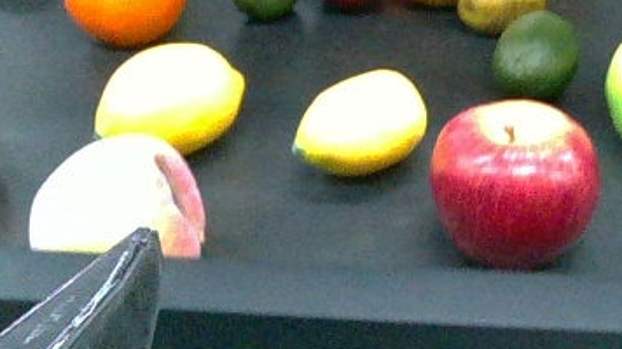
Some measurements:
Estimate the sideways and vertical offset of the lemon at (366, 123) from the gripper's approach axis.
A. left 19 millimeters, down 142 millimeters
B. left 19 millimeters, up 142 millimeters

A. left 19 millimeters, down 142 millimeters

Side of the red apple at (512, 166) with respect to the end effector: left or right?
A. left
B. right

B. right

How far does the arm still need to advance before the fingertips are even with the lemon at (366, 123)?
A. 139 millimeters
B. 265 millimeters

B. 265 millimeters

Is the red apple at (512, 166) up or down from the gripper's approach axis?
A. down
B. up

A. down

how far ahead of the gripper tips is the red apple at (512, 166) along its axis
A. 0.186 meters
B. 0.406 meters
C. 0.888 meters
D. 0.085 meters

A. 0.186 meters

